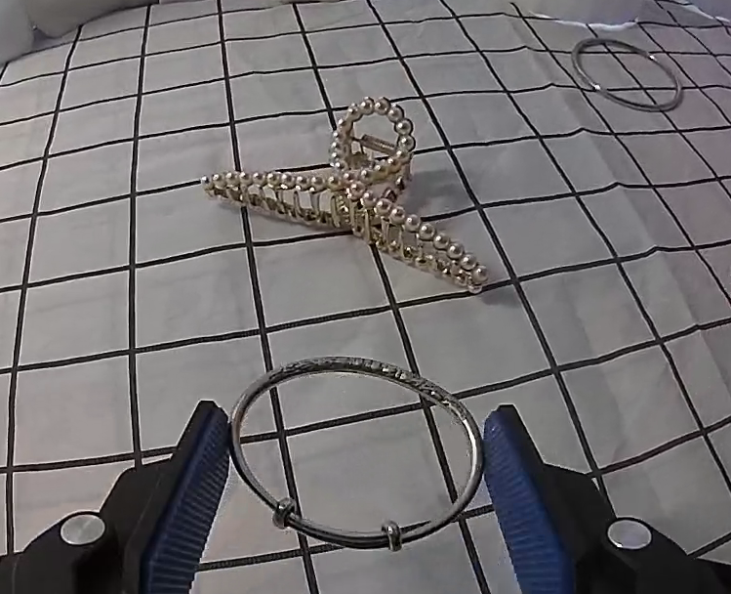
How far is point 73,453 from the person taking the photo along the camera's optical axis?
0.17 metres

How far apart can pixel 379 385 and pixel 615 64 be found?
0.850ft

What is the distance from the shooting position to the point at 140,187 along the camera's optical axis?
24.4cm

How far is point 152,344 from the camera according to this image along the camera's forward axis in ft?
0.66

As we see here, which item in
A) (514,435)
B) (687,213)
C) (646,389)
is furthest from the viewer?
(687,213)

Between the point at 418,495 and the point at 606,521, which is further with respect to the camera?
the point at 418,495

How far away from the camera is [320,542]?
0.541 ft

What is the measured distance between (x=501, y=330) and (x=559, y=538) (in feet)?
0.45

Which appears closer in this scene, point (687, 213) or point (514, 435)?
point (514, 435)

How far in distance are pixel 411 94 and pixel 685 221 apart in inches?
5.84

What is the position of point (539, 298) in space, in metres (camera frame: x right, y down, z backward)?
(0.065, 0.001, -0.217)

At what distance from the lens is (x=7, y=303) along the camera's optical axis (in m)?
0.21

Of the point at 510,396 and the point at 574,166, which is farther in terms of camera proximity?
the point at 574,166

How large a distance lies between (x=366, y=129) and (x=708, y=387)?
0.610ft

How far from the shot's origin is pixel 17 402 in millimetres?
183

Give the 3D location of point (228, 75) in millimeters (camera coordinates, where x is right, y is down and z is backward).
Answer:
(-72, -116, -294)

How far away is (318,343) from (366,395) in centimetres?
2.5

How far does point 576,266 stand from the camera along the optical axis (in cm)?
22.6

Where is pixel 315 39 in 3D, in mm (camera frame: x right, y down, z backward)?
(-28, -146, -318)

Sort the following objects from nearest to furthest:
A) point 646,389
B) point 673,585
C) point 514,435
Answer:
point 673,585, point 514,435, point 646,389

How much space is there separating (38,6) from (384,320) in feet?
0.99

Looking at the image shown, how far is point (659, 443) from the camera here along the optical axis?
0.18 meters

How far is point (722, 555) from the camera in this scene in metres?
0.16
